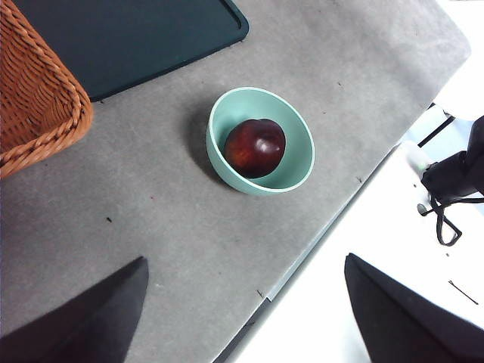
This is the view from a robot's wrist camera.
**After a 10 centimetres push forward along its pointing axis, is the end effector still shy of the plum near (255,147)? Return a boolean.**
true

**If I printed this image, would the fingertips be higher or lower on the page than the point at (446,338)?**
higher

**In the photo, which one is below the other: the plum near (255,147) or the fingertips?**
the fingertips

